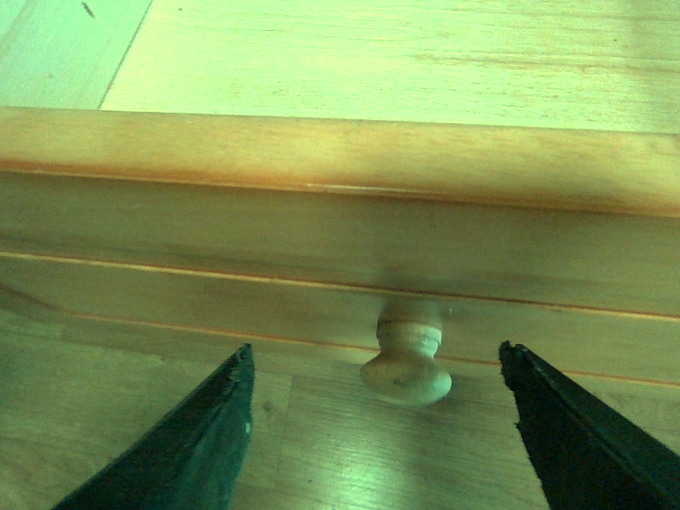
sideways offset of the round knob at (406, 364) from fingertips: Right 0.9 cm
